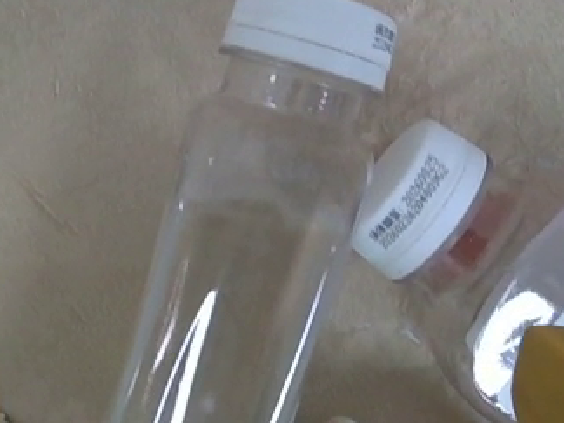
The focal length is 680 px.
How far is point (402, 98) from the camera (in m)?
0.198
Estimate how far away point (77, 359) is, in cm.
20.8
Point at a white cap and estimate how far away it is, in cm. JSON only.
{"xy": [286, 21], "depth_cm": 14.7}
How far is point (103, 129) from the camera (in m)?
0.204
